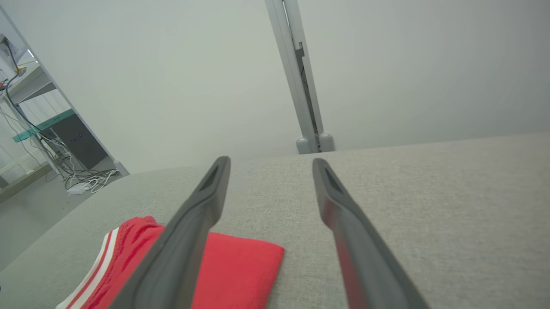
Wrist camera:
- Estimate the camera's range to the point at (484, 69).
A: 43 cm
B: 68 cm
C: 27 cm
D: 107 cm
- A
- Estimate the camera's range to the point at (408, 12).
A: 42 cm
B: 82 cm
- A
- Estimate the camera's range to the point at (381, 68).
A: 25 cm
B: 98 cm
C: 49 cm
D: 13 cm
- C
- Estimate the camera's range to the point at (302, 274).
A: 34 cm
B: 18 cm
- B
- Estimate the camera's range to the point at (149, 229).
A: 25 cm
B: 12 cm
- A
- Estimate the camera's range to the point at (346, 225).
A: 14 cm
B: 27 cm
C: 7 cm
D: 4 cm
- C
- Checking: how far is the point at (374, 119) from my camera right now?
A: 111 cm
B: 57 cm
C: 428 cm
D: 218 cm
- B
